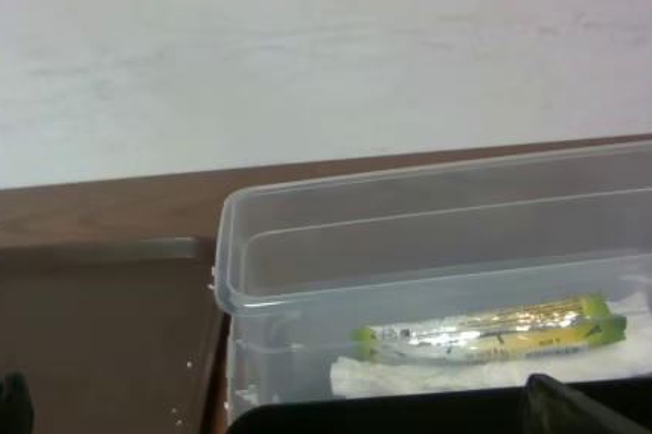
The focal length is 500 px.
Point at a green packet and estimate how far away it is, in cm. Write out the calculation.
Position in the image: (568, 326)
Endpoints: (361, 355), (624, 317)
Apparent span = √((624 - 361)² + (355 - 317)²) = 266 px
True span ≈ 13.5 cm
Distance = focal length · true span / apparent span = 500 · 13.5 / 266 = 25.4 cm
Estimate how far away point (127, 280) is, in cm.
43.2
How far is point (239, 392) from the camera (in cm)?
29.8
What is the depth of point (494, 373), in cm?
26.1
